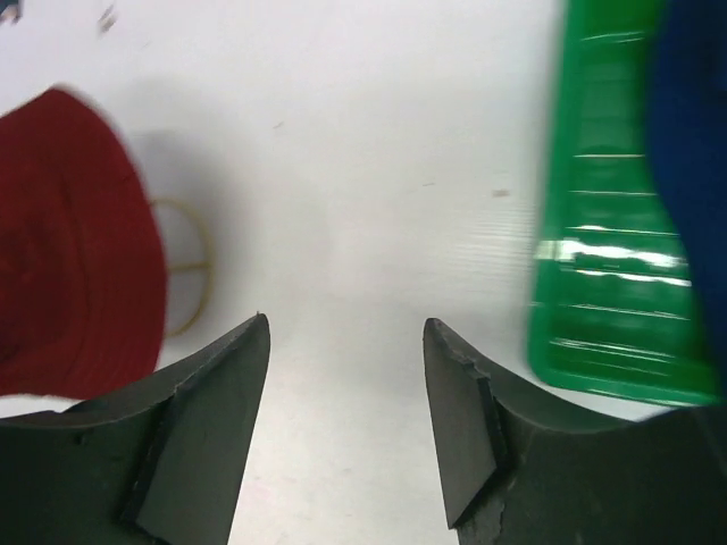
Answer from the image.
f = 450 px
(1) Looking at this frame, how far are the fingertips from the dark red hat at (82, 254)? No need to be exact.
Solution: 22 cm
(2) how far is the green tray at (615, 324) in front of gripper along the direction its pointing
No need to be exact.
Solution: 9 cm
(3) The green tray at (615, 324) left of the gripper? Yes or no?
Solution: no
